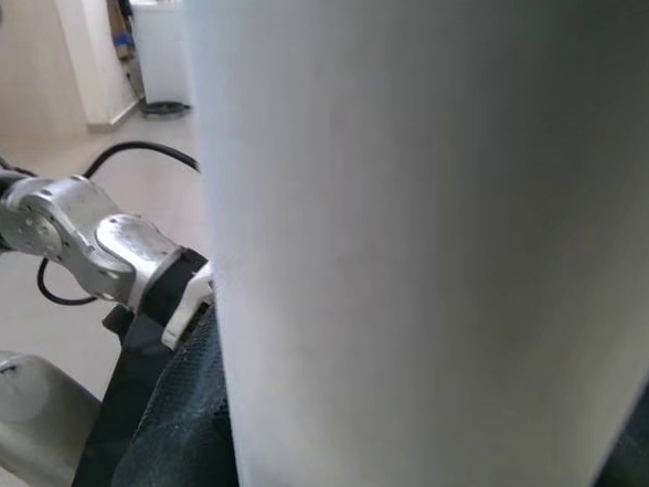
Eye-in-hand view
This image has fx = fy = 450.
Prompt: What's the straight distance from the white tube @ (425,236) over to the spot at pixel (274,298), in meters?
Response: ~0.02 m

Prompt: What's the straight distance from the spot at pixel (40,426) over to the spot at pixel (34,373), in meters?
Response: ~0.04 m

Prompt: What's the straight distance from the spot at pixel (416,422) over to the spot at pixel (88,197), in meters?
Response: ~0.29 m

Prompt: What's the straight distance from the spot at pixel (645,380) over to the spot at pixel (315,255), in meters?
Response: ~0.05 m

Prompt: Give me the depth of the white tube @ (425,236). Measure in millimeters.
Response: ~49 mm

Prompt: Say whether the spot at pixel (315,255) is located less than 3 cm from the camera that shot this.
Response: no

